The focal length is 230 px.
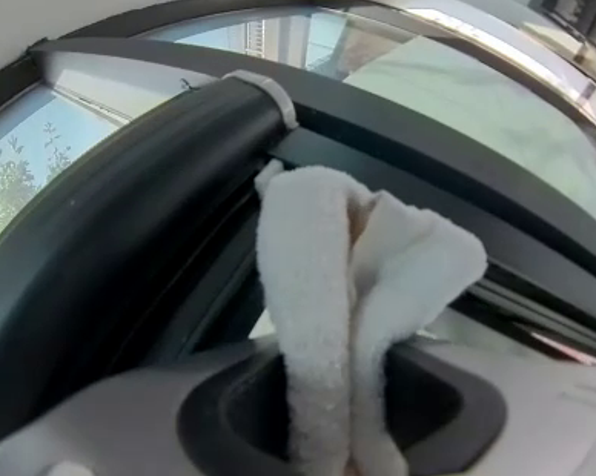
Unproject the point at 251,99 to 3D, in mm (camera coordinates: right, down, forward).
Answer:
(-25, -69, 103)

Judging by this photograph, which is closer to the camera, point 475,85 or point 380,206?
point 380,206

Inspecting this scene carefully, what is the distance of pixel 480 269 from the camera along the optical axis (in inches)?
2.85

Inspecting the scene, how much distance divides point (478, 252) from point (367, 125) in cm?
9.1

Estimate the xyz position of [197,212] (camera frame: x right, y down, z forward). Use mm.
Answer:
(-41, -10, 91)

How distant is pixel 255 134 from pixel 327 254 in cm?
7.3

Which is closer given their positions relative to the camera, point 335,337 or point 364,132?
point 335,337

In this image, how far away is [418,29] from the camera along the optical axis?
98.4cm

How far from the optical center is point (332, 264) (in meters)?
0.076

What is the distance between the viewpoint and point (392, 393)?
0.237 ft

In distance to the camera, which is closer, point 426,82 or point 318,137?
point 318,137

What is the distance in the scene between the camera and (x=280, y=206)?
0.274 feet

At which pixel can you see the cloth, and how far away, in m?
(355, 287), 0.086 m

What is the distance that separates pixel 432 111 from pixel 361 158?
0.397 m

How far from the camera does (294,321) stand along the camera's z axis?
7.7 cm

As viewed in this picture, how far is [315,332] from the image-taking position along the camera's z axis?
0.075 metres

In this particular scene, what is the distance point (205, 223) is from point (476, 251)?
11.1 cm

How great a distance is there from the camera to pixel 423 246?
7.9 centimetres
